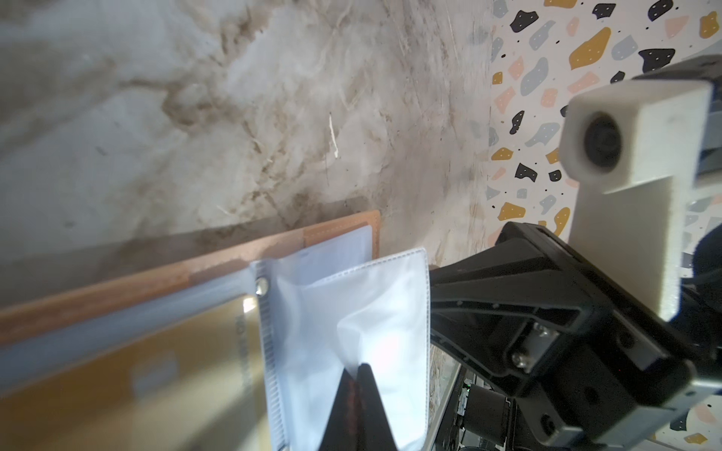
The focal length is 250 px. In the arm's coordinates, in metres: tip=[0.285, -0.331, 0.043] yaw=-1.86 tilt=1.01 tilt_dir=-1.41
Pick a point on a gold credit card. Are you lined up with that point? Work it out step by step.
Gold credit card: pixel (174, 392)
Where the gripper would land if lowered straight down: (334, 375)
Error right in the image ≈ -0.047 m
Error up in the image ≈ 0.014 m, ignoring height (the point only appears below the landing spot because of the viewpoint)
Image right, in the arm's axes = (cos(yaw), sin(yaw)) = (cos(-1.86), sin(-1.86)) = (-0.285, -0.958)
Image up, in the arm's axes = (-sin(yaw), cos(yaw)) = (0.958, -0.285)
Move = error right · image right + error up · image up = -0.047 · (-0.285, -0.958) + 0.014 · (0.958, -0.285) = (0.027, 0.041) m
Goal = tip + move = (0.285, -0.331) + (0.027, 0.041) = (0.312, -0.290) m
Distance to move = √(0.027² + 0.041²) = 0.049 m
Lined up (within 0.02 m)? 0.049 ≥ 0.02, so no
